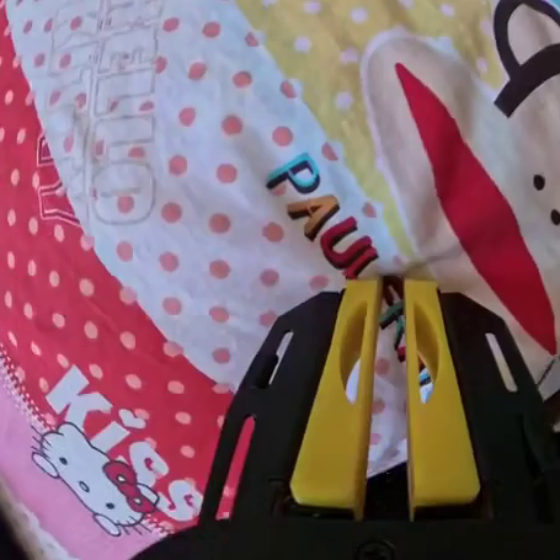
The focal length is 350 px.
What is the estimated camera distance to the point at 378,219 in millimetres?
195

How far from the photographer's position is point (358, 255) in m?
0.200

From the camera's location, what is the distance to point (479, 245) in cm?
18.9

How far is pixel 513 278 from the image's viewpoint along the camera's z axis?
189 mm

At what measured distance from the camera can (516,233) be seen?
0.181m

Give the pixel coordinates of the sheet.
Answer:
[202, 91]

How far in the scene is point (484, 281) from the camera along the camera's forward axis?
19.3 centimetres
